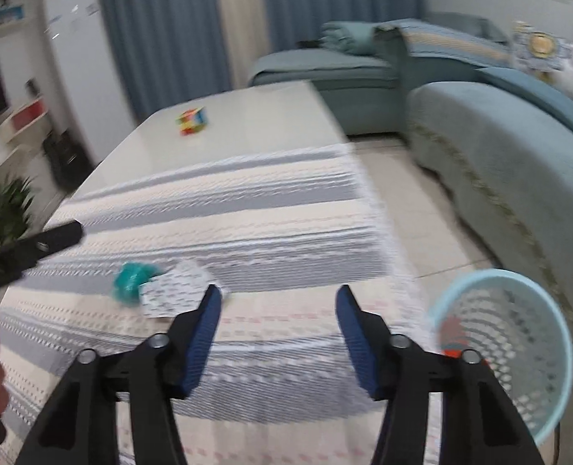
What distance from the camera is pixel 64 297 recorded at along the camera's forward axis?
25.8 centimetres

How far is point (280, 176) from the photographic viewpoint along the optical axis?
39.2 cm

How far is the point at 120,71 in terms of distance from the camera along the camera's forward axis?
160.0cm

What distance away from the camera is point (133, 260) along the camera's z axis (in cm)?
29.6

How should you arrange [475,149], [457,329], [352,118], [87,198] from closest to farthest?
1. [457,329]
2. [87,198]
3. [475,149]
4. [352,118]

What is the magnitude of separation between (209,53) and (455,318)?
7.509 ft

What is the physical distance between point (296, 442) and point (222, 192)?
339 mm

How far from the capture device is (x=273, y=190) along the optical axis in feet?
1.20

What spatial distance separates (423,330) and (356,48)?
1.43 meters

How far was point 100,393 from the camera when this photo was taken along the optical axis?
0.05 metres

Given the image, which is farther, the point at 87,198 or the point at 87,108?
the point at 87,108

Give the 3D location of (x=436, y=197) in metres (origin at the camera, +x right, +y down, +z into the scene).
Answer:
(0.597, -0.135, 0.890)

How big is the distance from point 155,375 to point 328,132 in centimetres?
52.1

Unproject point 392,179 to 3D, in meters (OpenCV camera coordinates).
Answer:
(0.450, -0.225, 1.011)

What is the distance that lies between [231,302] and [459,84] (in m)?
1.08

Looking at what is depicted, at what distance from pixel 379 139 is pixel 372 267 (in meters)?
1.24

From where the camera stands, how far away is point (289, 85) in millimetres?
898

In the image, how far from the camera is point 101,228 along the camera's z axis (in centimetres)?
36.3

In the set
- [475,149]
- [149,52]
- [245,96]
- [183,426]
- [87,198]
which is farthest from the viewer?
[149,52]

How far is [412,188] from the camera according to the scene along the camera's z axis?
37.43 inches

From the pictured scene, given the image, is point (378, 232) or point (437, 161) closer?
point (378, 232)

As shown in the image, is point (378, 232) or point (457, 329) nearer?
point (378, 232)

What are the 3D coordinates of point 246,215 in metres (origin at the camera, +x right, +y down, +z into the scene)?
(-0.052, -0.023, 0.331)
